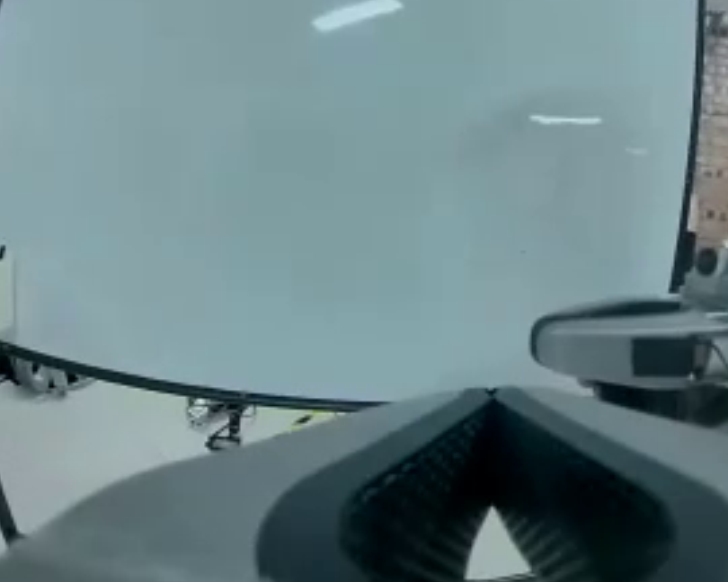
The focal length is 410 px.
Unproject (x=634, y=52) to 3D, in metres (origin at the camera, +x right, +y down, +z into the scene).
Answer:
(0.411, -0.359, 0.458)

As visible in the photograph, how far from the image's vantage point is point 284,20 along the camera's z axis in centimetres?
44.9

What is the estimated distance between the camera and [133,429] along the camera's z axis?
1.698 m

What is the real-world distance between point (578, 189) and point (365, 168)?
30.8cm

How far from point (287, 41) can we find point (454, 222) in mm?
321

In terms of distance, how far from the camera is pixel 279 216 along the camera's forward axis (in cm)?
51.3

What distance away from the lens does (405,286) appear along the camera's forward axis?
21.26 inches

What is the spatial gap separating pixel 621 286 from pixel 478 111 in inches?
14.01

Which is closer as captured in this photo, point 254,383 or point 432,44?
point 432,44

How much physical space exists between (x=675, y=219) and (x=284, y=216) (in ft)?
1.985

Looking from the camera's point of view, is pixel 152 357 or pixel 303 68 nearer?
pixel 303 68

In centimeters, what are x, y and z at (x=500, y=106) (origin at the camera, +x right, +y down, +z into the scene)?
(17.7, -24.5, 48.2)

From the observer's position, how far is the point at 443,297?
0.545m

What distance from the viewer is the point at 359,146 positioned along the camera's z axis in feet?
1.619

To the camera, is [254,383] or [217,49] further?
[254,383]

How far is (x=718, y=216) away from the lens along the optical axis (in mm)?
1647

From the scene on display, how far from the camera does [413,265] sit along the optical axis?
1.751ft

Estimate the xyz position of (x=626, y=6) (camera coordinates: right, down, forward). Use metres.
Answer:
(0.397, -0.435, 0.436)

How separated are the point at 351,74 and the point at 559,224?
0.357 meters

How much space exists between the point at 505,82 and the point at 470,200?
0.571ft

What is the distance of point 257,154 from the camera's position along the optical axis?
1.619 ft
